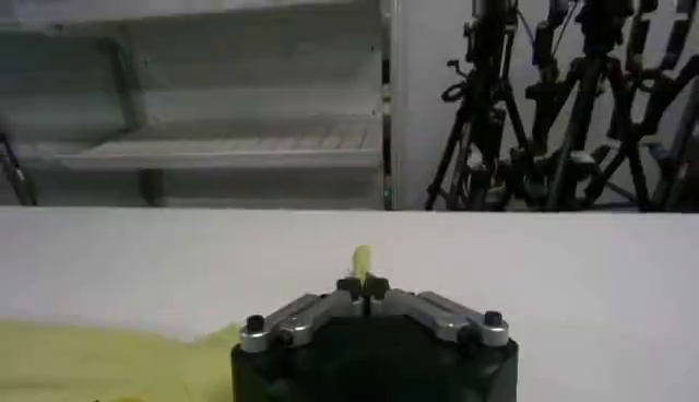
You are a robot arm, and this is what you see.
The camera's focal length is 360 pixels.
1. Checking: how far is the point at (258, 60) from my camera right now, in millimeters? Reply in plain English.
Measured from the camera, the point at (258, 60) is 1189 millimeters away.
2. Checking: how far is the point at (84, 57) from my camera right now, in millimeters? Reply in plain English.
Measured from the camera, the point at (84, 57) is 1147 millimeters away.
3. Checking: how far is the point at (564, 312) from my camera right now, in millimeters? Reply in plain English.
Measured from the camera, the point at (564, 312) is 271 millimeters away.
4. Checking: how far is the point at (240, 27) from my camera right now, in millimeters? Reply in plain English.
Measured from the camera, the point at (240, 27) is 1153 millimeters away.
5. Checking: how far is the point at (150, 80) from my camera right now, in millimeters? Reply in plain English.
Measured from the camera, the point at (150, 80) is 1263 millimeters away.
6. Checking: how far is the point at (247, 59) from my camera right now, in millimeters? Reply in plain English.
Measured from the camera, the point at (247, 59) is 1194 millimeters away.
